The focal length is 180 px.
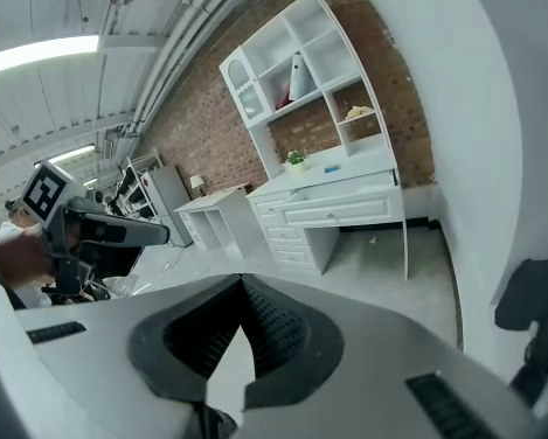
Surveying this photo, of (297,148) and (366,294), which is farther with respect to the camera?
(297,148)

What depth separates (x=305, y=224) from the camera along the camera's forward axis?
0.919 m

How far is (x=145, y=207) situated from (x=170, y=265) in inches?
62.77

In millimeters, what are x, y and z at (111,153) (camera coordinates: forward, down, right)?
(3119, -1579, -4141)

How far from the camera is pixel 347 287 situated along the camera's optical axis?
1218 mm

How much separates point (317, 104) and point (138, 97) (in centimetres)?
326.2

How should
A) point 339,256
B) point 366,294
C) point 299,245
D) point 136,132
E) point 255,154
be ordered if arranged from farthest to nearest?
point 136,132, point 255,154, point 339,256, point 299,245, point 366,294

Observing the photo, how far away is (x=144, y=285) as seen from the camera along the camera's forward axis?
7.057ft

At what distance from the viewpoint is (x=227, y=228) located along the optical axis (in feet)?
6.236

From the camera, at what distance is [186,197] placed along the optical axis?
10.015 ft

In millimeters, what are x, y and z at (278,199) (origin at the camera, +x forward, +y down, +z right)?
(1211, -140, 33)

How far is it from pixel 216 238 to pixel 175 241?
1.185 meters

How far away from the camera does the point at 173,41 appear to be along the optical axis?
3.484 ft

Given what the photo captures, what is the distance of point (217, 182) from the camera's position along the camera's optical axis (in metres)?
2.525

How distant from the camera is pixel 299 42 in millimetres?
839

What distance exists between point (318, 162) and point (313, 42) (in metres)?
0.918

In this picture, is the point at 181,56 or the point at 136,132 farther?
the point at 136,132

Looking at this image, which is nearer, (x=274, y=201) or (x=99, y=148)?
(x=274, y=201)

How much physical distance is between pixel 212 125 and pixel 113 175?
447.6 cm

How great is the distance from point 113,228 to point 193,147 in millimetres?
2749

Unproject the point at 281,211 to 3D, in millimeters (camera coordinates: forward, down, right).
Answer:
(960, -40, 38)

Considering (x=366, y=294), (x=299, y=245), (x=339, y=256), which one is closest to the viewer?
(x=366, y=294)

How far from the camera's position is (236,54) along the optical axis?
1.038 metres
